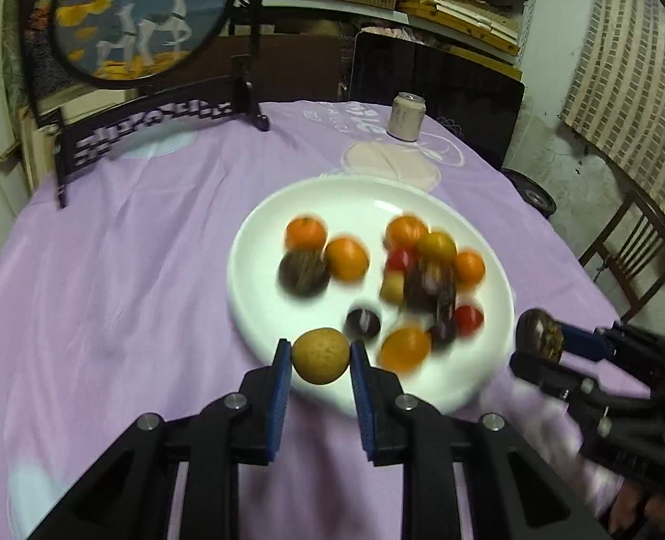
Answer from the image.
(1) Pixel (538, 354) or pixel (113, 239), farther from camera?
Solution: Pixel (113, 239).
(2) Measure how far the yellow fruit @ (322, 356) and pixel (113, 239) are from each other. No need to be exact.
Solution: About 0.27 meters.
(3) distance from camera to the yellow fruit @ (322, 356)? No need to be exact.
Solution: About 0.11 meters.
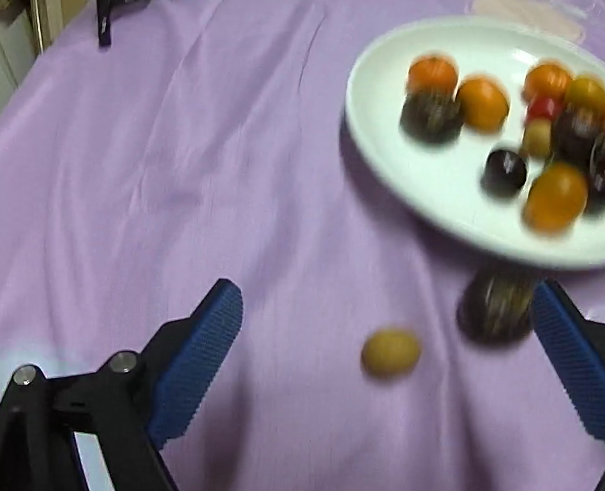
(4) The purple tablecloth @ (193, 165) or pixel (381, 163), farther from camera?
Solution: The purple tablecloth @ (193, 165).
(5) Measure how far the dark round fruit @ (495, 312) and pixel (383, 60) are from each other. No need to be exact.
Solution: About 0.20 meters.
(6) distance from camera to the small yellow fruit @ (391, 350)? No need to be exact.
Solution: About 0.16 meters.
